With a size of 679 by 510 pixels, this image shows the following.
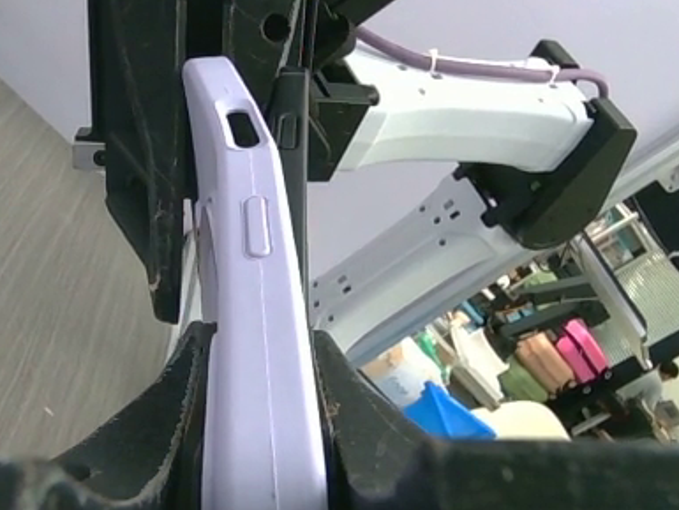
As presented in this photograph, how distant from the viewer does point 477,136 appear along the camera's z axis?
426 millimetres

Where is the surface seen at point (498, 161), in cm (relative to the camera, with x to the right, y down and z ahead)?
(10.2, -6.1, 45.9)

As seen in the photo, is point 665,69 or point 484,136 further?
point 665,69

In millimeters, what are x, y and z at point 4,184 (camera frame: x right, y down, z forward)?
(-314, -66, 622)

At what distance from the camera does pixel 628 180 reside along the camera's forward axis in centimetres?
89.1

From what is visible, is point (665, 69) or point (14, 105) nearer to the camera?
point (14, 105)

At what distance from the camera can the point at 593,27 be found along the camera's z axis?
31.44 inches

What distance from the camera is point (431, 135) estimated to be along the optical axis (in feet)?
1.32

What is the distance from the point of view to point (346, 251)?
0.94 meters

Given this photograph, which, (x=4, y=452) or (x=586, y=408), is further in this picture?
(x=586, y=408)

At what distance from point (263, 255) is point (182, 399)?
2.4cm

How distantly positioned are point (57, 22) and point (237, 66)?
66.7 cm

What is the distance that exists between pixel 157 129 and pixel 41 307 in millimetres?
449

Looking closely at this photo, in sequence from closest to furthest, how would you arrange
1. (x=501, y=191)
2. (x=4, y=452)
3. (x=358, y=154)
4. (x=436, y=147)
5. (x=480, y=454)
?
(x=480, y=454) < (x=358, y=154) < (x=436, y=147) < (x=4, y=452) < (x=501, y=191)

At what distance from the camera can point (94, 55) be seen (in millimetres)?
218

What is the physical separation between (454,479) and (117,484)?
0.04 m

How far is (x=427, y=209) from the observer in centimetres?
54.9

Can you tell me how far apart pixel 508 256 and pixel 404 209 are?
37.9 cm

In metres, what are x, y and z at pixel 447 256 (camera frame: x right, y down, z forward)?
(0.080, 0.001, 0.536)

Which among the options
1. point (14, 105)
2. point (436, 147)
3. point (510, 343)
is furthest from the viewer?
point (510, 343)

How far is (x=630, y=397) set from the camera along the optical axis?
4.88m

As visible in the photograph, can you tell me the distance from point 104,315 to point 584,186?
43.0cm

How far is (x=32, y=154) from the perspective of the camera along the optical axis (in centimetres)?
69.1
